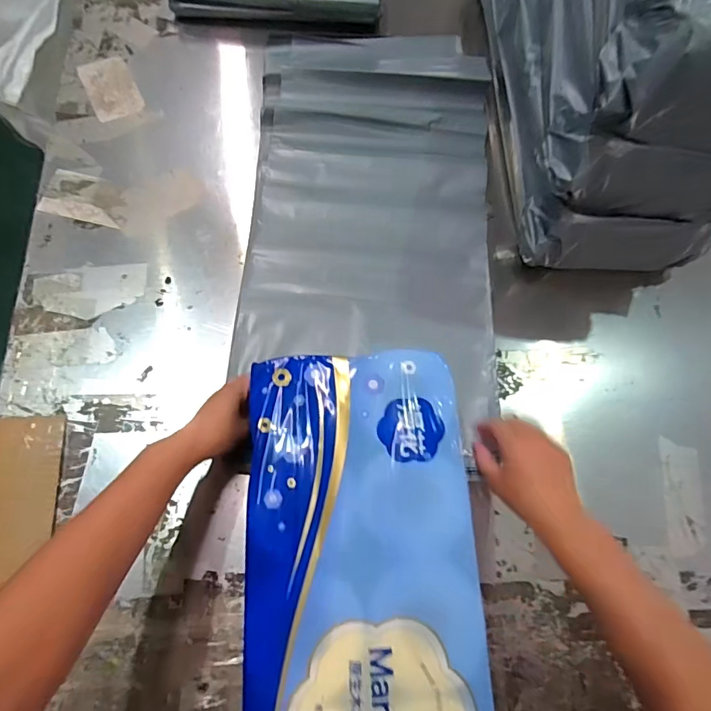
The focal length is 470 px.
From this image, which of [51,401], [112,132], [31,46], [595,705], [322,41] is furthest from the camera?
[31,46]

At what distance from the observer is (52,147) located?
0.706 metres

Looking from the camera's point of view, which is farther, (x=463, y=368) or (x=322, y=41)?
(x=322, y=41)

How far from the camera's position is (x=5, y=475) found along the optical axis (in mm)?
514

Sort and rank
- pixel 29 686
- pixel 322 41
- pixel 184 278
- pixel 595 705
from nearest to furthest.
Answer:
pixel 29 686 < pixel 595 705 < pixel 184 278 < pixel 322 41

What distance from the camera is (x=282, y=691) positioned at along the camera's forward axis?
14.95 inches

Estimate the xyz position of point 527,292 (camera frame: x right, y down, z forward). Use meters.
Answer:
(0.252, -0.093, 0.695)

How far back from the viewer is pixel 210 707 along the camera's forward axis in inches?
18.31

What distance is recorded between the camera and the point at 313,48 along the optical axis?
0.787 metres

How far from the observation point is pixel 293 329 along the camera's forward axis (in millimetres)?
611

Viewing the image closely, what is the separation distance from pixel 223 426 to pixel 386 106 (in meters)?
0.575

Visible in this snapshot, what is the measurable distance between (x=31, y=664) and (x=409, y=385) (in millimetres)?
361

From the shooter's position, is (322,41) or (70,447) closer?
(70,447)

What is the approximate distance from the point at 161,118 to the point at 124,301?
12.69 inches

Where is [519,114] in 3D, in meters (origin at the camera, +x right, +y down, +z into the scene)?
(0.234, -0.345, 0.675)

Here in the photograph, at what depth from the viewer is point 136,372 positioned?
580mm

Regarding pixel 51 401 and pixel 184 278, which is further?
pixel 184 278

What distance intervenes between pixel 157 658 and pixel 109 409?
10.86 inches

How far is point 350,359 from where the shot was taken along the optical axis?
48.2 centimetres

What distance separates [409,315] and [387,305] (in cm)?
3.3

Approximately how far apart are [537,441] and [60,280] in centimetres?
62.6

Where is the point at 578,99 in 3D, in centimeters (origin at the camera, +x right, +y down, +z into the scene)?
(24.2, -28.0, 51.6)

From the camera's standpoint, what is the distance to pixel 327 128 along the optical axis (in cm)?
72.6
